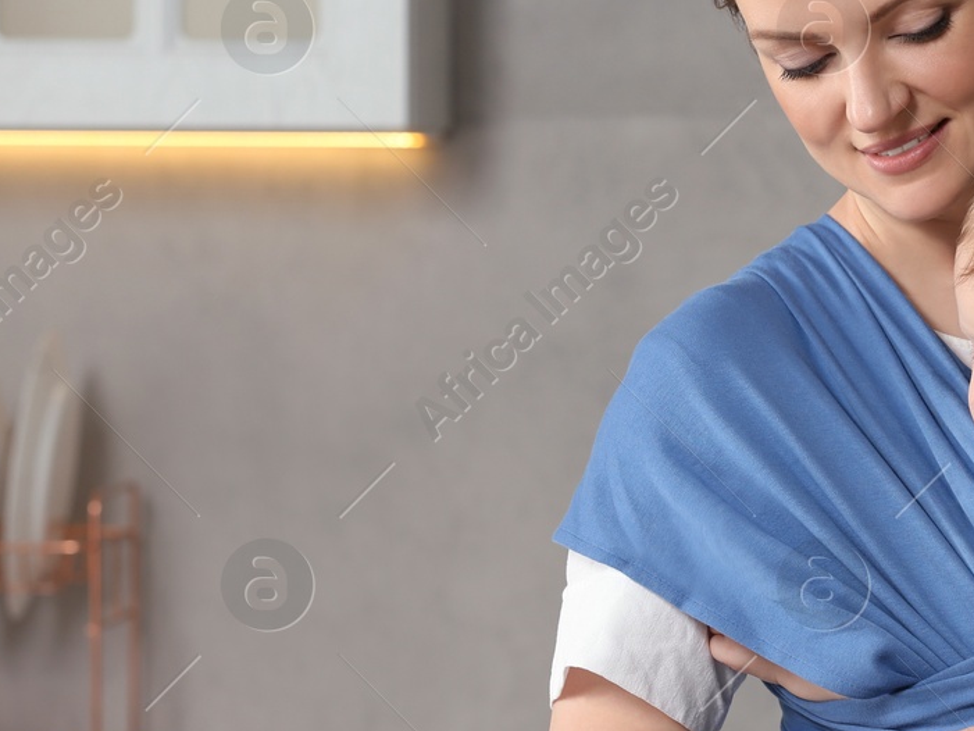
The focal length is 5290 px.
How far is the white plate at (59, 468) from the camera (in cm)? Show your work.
Endpoints: (68, 378), (49, 539)
Real size ≈ 19.6 cm
Apparent size = √((68 - 49)² + (539 - 378)²) = 162 px
Distance = focal length · real size / apparent size = 5290 · 19.6 / 162 = 640.0 cm
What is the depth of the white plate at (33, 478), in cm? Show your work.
Endpoints: (55, 338), (21, 618)
Real size ≈ 34.1 cm
Apparent size = √((55 - 21)² + (618 - 338)²) = 282 px
Distance = focal length · real size / apparent size = 5290 · 34.1 / 282 = 639.7 cm
